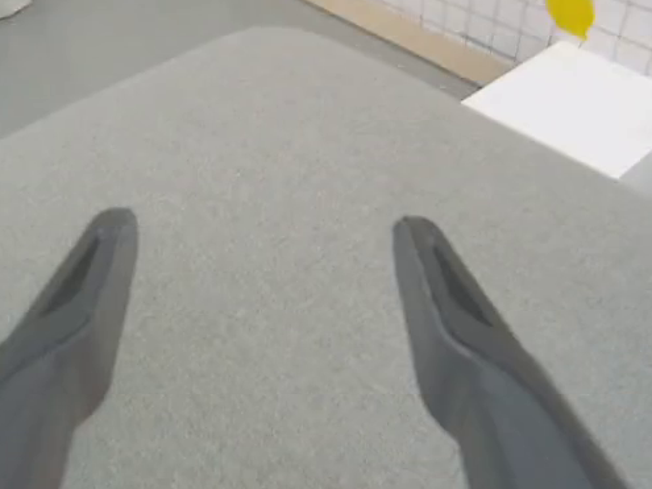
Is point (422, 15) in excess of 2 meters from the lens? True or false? False.
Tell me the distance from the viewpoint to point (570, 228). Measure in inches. 16.9 inches.
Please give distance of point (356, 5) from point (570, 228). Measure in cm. 98.6 centimeters.
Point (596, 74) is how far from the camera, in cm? 93.5 centimeters.
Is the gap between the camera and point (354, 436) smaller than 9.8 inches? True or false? False.
